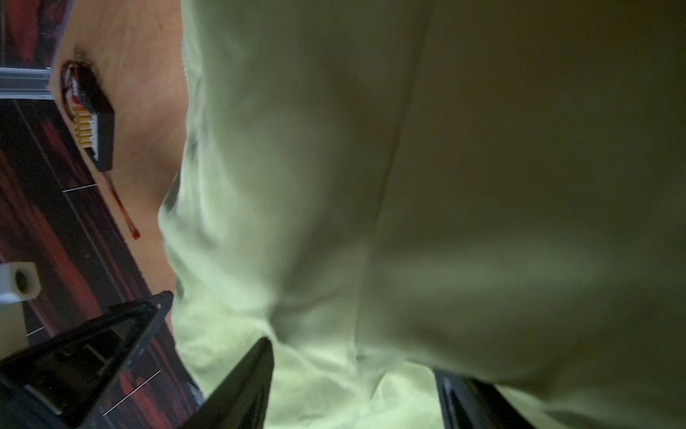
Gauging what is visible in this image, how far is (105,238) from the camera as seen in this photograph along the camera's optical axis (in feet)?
1.821

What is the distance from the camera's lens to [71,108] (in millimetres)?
332

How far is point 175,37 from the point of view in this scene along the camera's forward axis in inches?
8.08

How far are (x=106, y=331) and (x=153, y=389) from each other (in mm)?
636

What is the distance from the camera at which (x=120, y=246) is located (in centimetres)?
57.7

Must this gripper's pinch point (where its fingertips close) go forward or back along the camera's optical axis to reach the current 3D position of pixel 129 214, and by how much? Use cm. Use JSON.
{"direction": "forward", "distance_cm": 35.1}

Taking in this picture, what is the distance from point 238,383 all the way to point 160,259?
0.478 meters

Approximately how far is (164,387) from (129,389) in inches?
3.06

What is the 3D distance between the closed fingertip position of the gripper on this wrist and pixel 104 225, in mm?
735

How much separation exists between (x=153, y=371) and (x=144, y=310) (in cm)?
62.4

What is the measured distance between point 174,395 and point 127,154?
63.7 centimetres

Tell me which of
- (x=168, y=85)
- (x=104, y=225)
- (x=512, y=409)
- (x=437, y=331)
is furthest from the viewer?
(x=104, y=225)

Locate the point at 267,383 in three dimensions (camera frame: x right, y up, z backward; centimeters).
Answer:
(-3.2, -6.1, -9.1)

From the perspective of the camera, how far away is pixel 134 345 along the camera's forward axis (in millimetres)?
182

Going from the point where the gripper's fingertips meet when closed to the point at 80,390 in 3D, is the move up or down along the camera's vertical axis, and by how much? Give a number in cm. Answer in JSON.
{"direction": "down", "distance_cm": 6.0}

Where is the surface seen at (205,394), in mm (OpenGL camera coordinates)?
(-153, -180, -252)

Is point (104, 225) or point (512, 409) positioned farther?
point (104, 225)

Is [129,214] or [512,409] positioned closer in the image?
[512,409]

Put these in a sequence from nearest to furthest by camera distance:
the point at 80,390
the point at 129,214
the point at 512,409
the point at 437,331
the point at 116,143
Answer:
the point at 512,409
the point at 437,331
the point at 80,390
the point at 116,143
the point at 129,214

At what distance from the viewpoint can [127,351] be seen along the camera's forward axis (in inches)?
7.02

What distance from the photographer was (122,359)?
17.6 cm

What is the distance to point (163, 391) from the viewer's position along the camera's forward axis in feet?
2.063

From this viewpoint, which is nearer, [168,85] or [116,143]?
[168,85]

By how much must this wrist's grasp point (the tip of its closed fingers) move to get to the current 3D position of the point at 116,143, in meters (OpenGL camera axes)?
(-0.348, 0.146, -0.262)

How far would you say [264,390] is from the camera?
8.8 centimetres

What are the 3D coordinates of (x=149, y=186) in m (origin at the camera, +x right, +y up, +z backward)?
(-0.290, 0.035, -0.346)

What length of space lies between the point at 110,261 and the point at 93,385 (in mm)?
557
